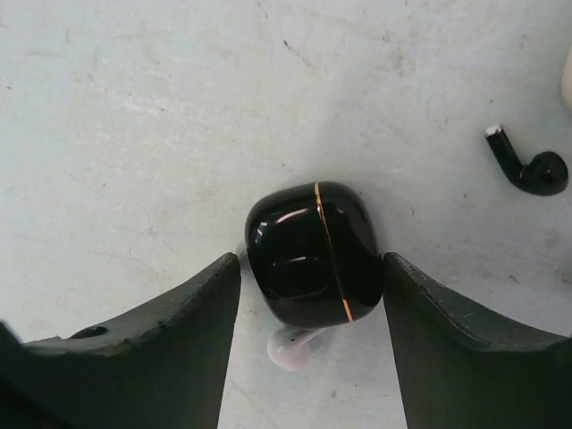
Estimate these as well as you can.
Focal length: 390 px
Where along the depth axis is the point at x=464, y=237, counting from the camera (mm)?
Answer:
142 mm
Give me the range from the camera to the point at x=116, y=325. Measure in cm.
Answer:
8 cm
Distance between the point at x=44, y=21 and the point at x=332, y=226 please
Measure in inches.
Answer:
5 in
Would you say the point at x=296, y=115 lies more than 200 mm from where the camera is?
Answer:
no
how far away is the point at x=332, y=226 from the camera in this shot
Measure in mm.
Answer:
126 mm
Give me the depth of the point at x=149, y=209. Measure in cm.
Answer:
15 cm
